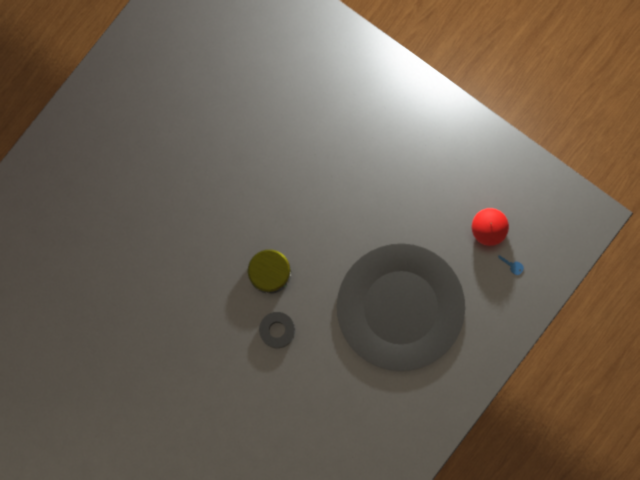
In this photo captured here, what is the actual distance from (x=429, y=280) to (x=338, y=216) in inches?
8.79

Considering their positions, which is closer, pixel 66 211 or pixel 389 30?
pixel 66 211

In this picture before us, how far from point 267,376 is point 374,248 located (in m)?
0.33

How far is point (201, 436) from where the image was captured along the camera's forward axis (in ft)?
11.91

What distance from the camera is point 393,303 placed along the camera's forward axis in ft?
11.98

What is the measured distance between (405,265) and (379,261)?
5.2 centimetres

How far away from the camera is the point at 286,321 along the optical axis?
11.946 feet

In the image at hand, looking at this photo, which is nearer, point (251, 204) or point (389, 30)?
point (251, 204)

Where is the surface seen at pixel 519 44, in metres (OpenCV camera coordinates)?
(0.492, -0.482, 4.548)

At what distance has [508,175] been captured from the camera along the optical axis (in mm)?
3687

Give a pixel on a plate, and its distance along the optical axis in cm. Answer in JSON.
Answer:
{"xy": [400, 307], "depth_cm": 364.9}

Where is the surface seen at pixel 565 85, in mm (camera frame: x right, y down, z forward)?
(602, -379, 4525)

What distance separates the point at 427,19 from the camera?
14.996 ft

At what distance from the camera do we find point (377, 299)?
11.990ft

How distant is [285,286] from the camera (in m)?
3.66

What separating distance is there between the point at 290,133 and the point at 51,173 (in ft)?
1.61

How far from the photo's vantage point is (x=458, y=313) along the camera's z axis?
3631 millimetres
